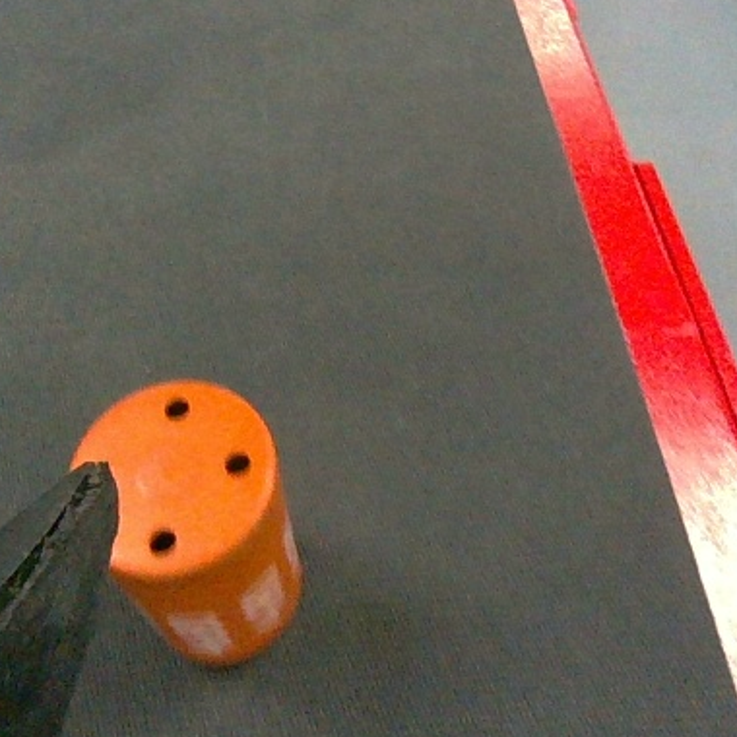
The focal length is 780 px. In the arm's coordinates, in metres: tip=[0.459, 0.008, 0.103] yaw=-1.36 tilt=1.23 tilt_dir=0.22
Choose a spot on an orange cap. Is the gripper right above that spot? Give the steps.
Orange cap: pixel (192, 518)
Spot straight below the gripper: (401, 734)
Offset right in the picture ≈ -0.045 m
Offset up in the picture ≈ 0.023 m
Picture right, in the arm's axes = (cos(yaw), sin(yaw)) = (cos(-1.36), sin(-1.36)) = (0.209, -0.978)
Picture up, in the arm's axes = (-sin(yaw), cos(yaw)) = (0.978, 0.209)
Move = offset right × picture right + offset up × picture up = -0.045 × (0.209, -0.978) + 0.023 × (0.978, 0.209) = (0.013, 0.049) m
Target = tip + move = (0.459, 0.008) + (0.013, 0.049) = (0.472, 0.057) m
Distance to move = √(0.013² + 0.049²) = 0.051 m
Lined up (within 0.02 m)? 0.051 ≥ 0.02, so no
